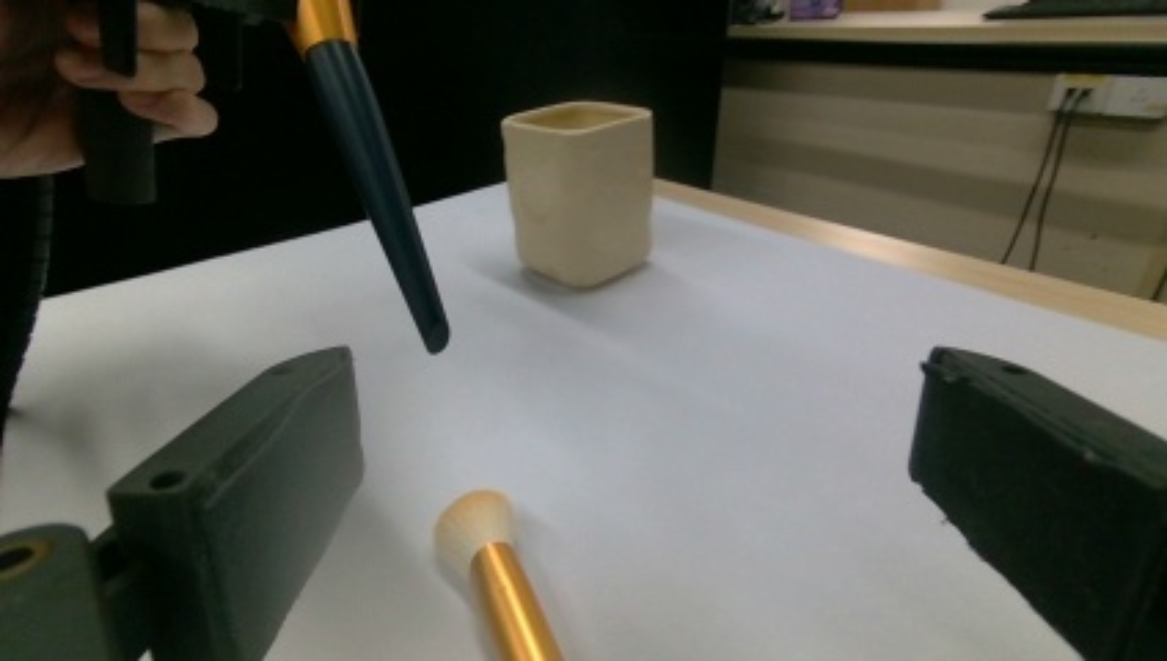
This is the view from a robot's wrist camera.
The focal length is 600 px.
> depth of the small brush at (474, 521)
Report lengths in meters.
0.209 meters
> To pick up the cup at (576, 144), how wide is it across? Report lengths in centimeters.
9.5 centimeters
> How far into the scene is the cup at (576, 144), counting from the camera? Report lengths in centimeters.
35.8 centimeters
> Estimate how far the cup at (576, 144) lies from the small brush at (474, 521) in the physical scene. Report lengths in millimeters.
235 millimeters
